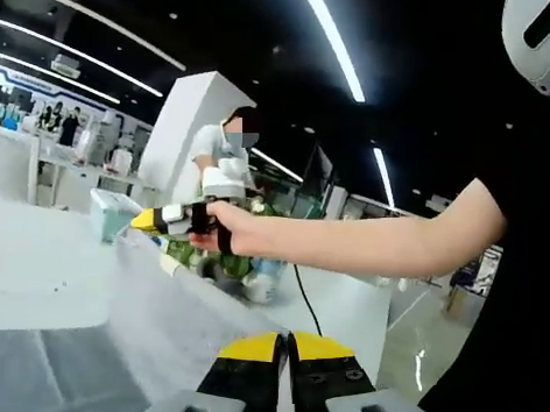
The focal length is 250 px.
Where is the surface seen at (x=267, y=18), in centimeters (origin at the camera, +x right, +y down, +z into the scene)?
(-12.1, -193.5, 199.5)

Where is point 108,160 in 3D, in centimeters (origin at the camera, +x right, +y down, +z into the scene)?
(-241.2, -69.7, 294.9)

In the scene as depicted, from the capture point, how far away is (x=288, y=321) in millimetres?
656

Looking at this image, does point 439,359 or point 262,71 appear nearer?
point 439,359

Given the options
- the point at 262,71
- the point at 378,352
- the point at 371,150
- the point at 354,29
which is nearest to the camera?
the point at 378,352

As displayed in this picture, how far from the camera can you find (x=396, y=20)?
143.9cm

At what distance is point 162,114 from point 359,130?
124.90 inches

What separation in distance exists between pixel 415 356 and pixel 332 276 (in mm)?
1755

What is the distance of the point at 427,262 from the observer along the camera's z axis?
0.25 m

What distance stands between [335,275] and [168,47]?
12.089 ft

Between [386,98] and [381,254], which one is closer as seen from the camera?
[381,254]

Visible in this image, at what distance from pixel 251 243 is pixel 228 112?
11.585 ft

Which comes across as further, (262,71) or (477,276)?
(477,276)

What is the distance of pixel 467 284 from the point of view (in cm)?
417.7

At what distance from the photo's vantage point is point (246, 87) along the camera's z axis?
354.4cm

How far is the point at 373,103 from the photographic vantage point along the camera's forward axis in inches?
109.33

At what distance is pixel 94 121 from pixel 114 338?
6892 millimetres

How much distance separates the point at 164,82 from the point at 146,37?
1377 mm

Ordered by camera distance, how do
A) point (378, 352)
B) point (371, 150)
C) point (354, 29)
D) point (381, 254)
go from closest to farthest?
point (381, 254)
point (378, 352)
point (354, 29)
point (371, 150)

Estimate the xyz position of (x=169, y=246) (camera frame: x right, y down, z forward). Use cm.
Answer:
(-34.4, 12.5, 74.5)

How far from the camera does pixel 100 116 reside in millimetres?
5016

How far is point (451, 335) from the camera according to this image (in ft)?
9.04

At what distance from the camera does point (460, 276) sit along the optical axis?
4315mm
